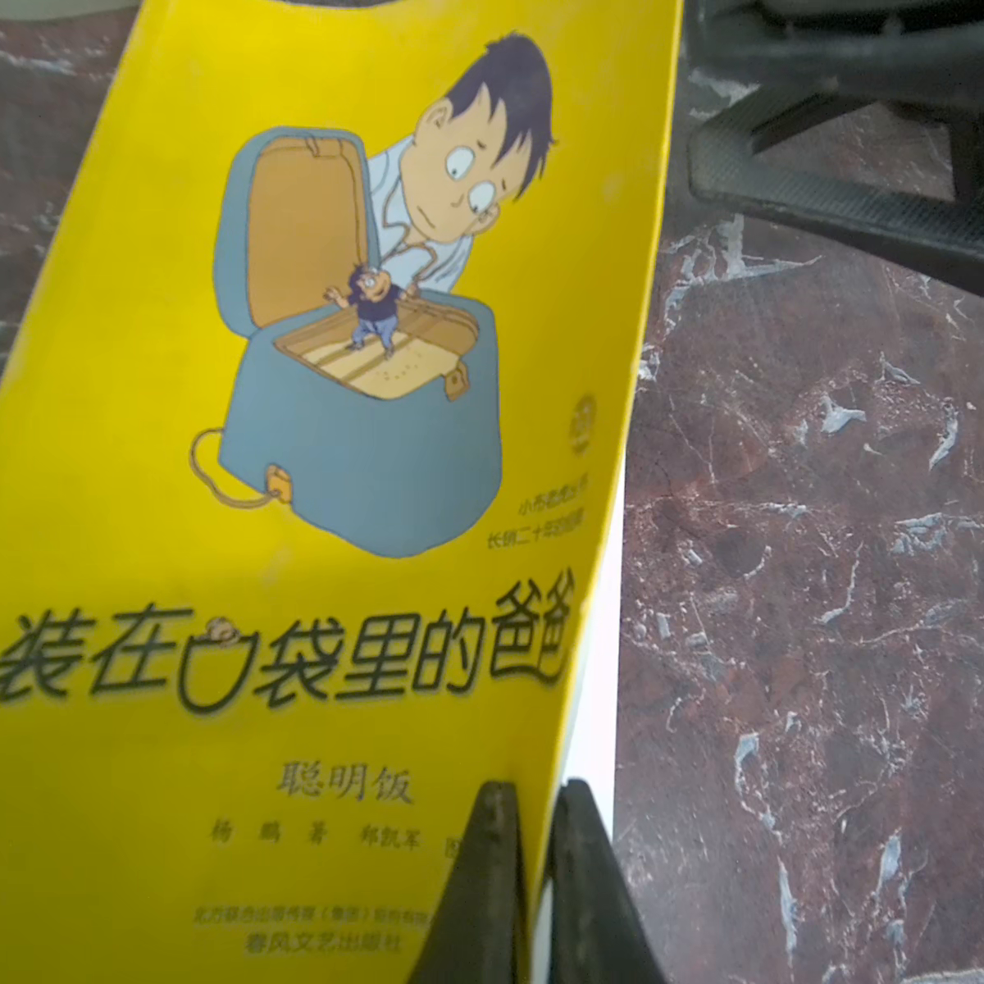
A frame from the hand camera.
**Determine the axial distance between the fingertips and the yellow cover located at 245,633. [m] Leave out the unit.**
0.025

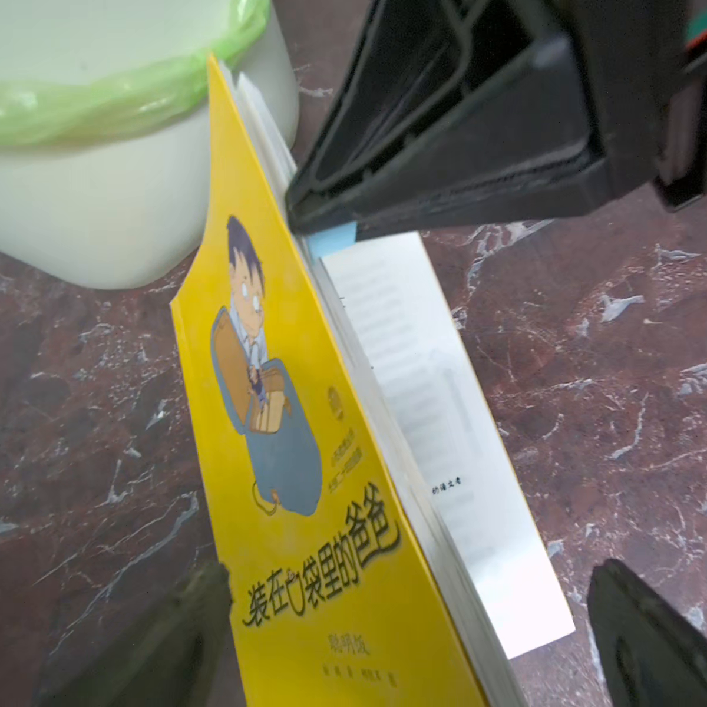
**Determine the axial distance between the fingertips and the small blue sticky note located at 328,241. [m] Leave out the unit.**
0.050

